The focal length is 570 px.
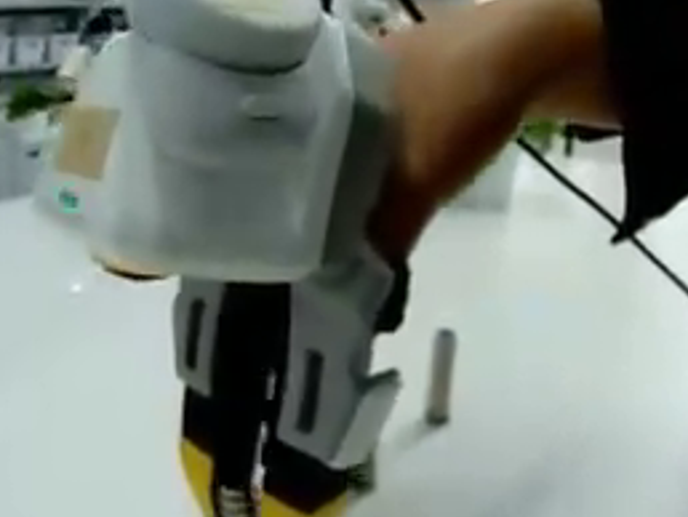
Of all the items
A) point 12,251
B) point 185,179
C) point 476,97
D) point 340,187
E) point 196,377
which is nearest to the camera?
point 185,179

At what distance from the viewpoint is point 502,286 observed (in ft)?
1.862

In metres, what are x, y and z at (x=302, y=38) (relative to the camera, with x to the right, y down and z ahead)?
(-0.010, -0.043, 0.107)

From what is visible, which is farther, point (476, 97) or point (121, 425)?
point (121, 425)

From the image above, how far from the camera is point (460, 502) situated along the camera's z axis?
0.256 metres

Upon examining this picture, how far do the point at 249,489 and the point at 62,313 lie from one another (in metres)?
0.362

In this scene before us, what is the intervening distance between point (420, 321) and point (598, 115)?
0.315m

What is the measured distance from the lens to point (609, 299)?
1.766 ft

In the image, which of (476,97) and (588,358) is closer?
(476,97)

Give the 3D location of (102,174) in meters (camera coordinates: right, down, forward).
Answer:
(-0.050, -0.017, 0.108)

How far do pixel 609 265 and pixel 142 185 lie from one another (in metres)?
0.675

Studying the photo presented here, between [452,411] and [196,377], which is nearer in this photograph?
[196,377]

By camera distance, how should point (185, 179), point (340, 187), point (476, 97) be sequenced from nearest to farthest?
point (185, 179) → point (340, 187) → point (476, 97)

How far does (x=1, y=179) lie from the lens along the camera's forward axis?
2358mm

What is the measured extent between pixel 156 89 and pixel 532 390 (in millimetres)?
332

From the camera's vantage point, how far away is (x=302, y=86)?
0.113 m

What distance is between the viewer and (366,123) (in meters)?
0.138

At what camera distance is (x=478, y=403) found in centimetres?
34.8

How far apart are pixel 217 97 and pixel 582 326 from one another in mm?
448

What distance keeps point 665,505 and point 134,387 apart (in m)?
0.335

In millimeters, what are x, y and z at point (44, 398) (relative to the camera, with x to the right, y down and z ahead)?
(-210, 89, 339)

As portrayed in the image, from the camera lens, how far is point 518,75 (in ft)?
0.533

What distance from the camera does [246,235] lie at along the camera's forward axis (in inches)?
4.67
